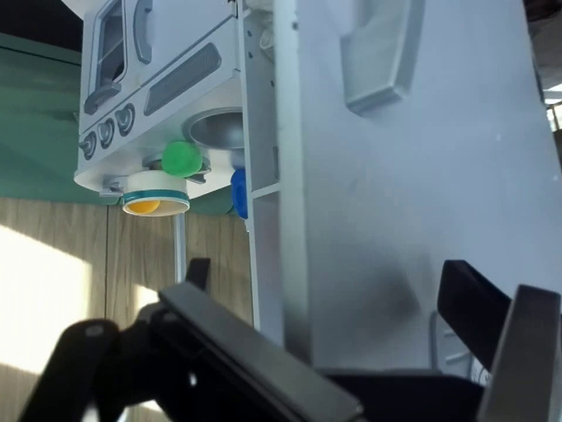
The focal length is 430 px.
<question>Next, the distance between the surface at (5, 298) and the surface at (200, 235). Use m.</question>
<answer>1.096 metres</answer>
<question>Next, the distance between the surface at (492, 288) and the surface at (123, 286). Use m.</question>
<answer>2.485 metres</answer>
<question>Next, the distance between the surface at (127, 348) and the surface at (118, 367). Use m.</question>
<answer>0.005 metres</answer>
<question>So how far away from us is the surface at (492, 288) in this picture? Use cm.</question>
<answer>Looks like 14.2 centimetres.</answer>
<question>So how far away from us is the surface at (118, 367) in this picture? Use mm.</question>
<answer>The camera is 97 millimetres from the surface at (118, 367).</answer>
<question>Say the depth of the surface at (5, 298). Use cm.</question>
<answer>The depth is 201.6 centimetres.</answer>
